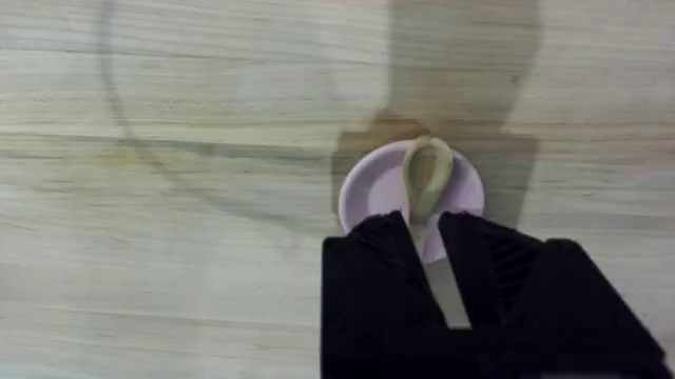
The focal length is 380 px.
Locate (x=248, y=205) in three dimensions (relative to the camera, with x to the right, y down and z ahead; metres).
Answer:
(-0.051, 0.007, 0.229)

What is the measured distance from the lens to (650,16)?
0.566 ft

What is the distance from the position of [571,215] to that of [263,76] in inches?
7.45

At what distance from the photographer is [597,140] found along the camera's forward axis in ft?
0.658

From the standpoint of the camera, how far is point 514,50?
0.182m

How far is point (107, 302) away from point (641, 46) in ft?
1.150

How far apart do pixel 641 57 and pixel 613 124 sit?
0.108 ft

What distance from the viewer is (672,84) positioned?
186mm

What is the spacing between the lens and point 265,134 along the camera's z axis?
0.208 metres

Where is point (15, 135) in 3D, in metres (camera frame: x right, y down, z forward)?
(-0.179, -0.033, 0.215)

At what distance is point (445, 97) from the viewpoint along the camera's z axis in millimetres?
194

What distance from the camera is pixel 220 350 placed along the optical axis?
29.0 centimetres

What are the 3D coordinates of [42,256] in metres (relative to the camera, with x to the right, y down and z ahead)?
(-0.194, 0.042, 0.255)

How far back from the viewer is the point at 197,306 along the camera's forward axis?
0.270 m

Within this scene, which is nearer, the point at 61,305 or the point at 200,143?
the point at 200,143

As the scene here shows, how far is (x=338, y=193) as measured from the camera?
22.2 cm

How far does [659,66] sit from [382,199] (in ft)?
0.481

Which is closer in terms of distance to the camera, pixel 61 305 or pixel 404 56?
pixel 404 56

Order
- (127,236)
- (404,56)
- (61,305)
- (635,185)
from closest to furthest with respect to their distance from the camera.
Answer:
(404,56) → (635,185) → (127,236) → (61,305)

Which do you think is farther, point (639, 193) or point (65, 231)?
point (65, 231)

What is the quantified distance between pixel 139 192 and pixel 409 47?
0.566 feet

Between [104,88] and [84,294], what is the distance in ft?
0.505

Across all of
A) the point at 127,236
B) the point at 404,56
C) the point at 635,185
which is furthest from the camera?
the point at 127,236
